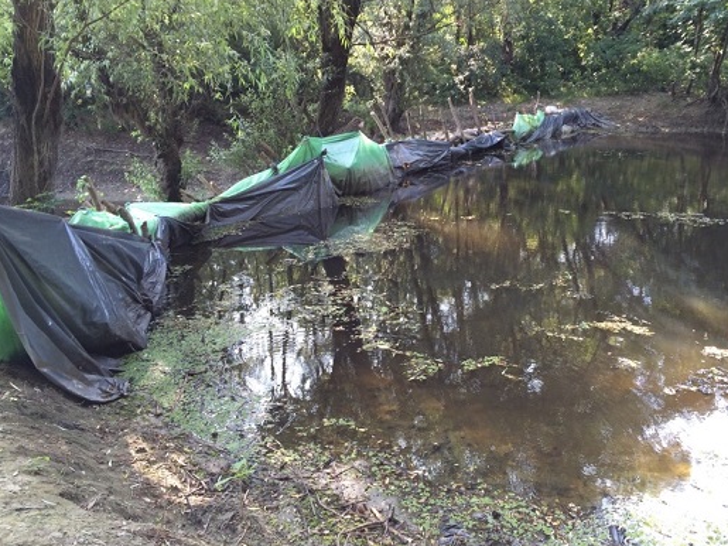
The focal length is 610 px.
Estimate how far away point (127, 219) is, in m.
5.916
